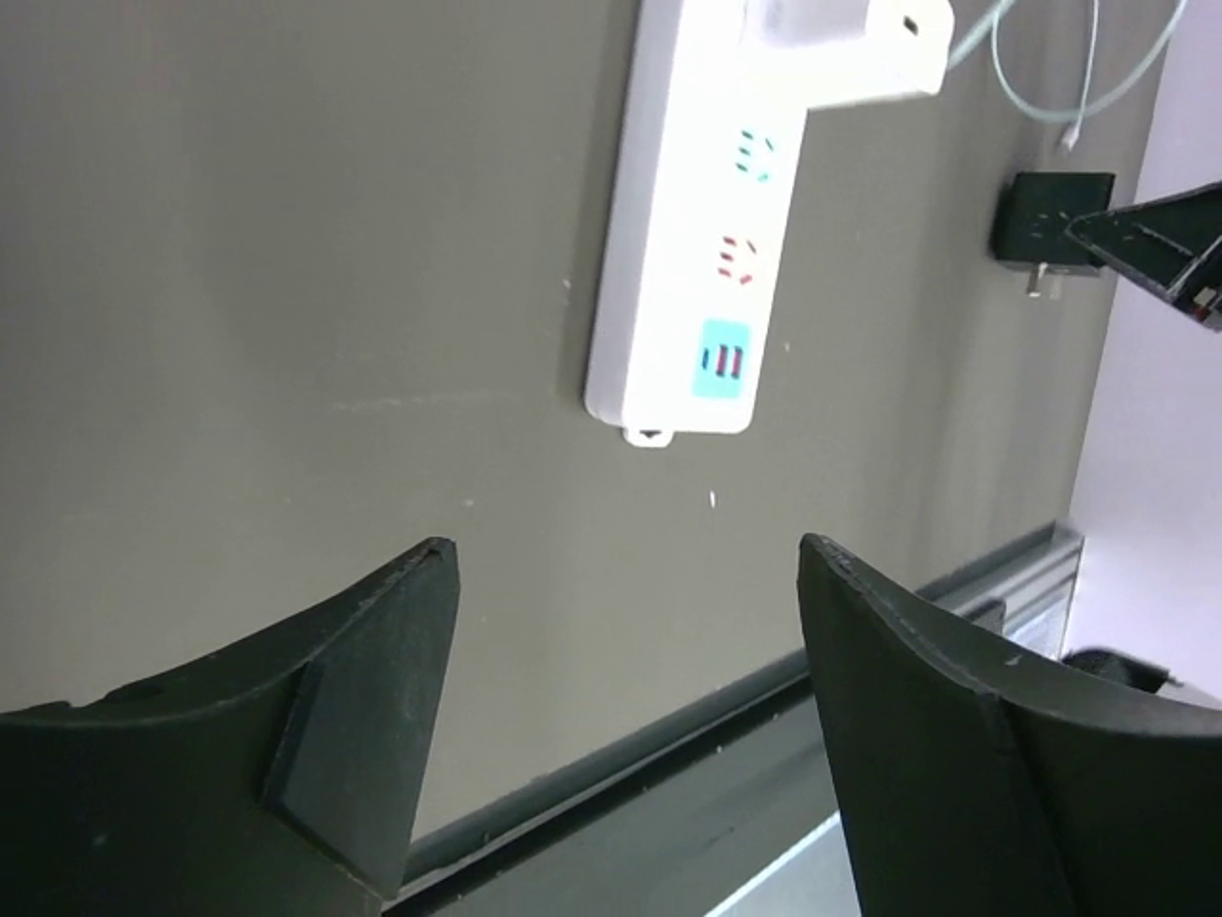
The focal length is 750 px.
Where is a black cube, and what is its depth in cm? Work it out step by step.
Position in the image: (1051, 214)
Edge pixels: (1052, 172), (1052, 274)
Size in the image = 274 - 172 = 102 px
Actual size: about 6.6 cm
Depth = focal length * actual size / size in the image = 750 * 6.6 / 102 = 48.5 cm
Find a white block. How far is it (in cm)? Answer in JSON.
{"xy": [850, 37], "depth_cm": 24.6}
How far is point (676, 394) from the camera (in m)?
0.30
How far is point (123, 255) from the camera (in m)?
0.20
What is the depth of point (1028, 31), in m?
0.49
